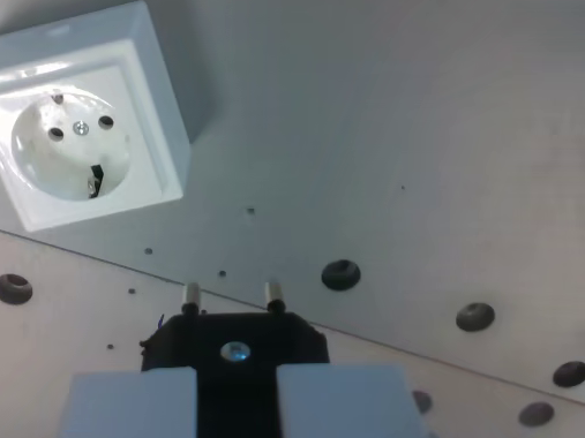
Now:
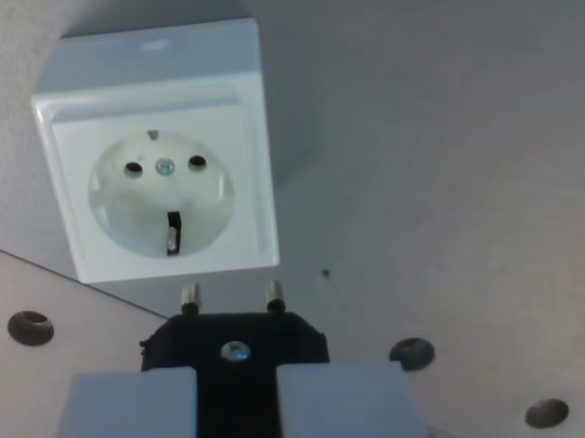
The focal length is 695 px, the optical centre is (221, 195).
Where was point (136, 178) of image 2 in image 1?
[60, 140]
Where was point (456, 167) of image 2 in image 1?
[339, 105]
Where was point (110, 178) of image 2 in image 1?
[37, 142]
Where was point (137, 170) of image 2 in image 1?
[60, 134]
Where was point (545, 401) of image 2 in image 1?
[471, 305]
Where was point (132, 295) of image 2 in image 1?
[91, 250]
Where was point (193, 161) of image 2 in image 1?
[103, 121]
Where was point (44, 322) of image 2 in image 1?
[25, 284]
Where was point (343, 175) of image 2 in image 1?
[246, 124]
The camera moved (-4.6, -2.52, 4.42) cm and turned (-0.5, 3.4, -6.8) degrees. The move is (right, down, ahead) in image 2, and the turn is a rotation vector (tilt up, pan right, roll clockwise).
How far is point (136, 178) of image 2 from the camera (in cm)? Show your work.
In image 1: (60, 140)
Lens distortion: small
Without the rotation = (60, 140) rotated by (0.5, -3.4, 6.8) degrees = (24, 112)
Disparity in x = 24 - 136 = -112 px
Pixels from centre = 24 - 221 = -197 px
Depth = (focal length * move right - pixels from centre * move ahead) / disparity = (695 * (-4.6) - (-197) * 4.42) / (-112) = (-3197 - (-870.74)) / (-112) = -2326.26 / (-112) = 20.8 cm
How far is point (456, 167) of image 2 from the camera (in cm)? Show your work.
In image 1: (339, 105)
Lens distortion: small
Without the rotation = (339, 105) rotated by (0.5, -3.4, 6.8) degrees = (307, 112)
Disparity in x = 307 - 456 = -149 px
Pixels from centre = 307 - 221 = 86 px
Depth = (focal length * move right - pixels from centre * move ahead) / disparity = (695 * (-4.6) - 86 * 4.42) / (-149) = (-3197 - 380.12) / (-149) = -3577.12 / (-149) = 24.0 cm
